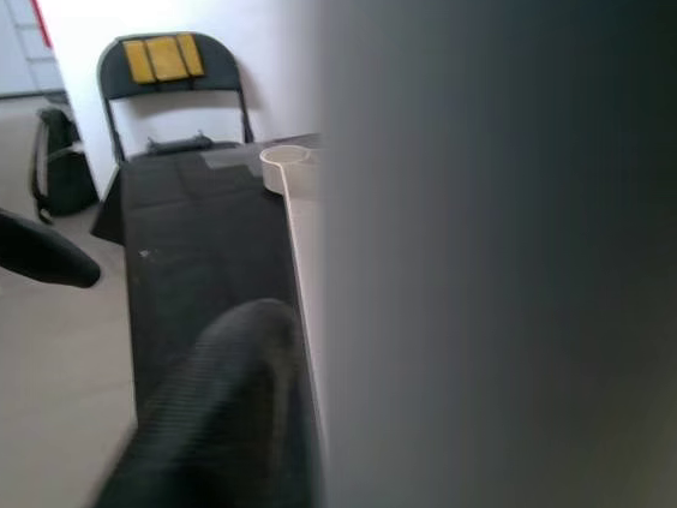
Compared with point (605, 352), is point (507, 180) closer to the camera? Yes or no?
No.
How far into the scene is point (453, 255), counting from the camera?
8.7 centimeters.
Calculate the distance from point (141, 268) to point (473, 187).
43.5 centimeters.
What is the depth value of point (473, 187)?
8.1 centimeters.
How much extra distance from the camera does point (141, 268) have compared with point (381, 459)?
40.9 centimeters.
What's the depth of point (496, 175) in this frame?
6.1 centimeters.
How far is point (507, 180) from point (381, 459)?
4.1 centimeters.
